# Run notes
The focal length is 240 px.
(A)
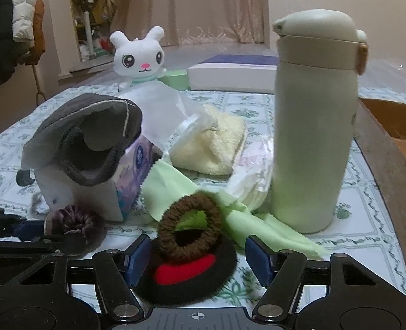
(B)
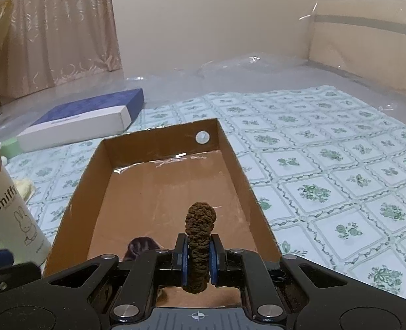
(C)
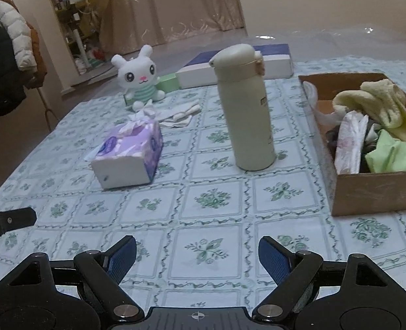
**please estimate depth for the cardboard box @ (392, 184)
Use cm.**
21.2 centimeters

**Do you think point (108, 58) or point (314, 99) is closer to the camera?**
point (314, 99)

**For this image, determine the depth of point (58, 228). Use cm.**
35.9 centimeters

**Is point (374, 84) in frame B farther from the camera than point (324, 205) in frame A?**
yep

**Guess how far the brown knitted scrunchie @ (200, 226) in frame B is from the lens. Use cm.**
12.6 centimeters

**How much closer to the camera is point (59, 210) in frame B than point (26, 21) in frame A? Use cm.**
39.2 centimeters

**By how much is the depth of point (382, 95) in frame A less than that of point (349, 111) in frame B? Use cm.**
8.9 centimeters

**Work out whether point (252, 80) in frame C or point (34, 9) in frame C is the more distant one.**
point (34, 9) in frame C

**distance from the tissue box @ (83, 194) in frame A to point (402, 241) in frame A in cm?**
30.1 centimeters

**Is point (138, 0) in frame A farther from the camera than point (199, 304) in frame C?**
yep

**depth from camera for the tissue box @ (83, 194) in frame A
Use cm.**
21.1 centimeters

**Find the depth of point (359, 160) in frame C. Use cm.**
25.2 centimeters

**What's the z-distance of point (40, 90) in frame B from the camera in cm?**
180.7 centimeters

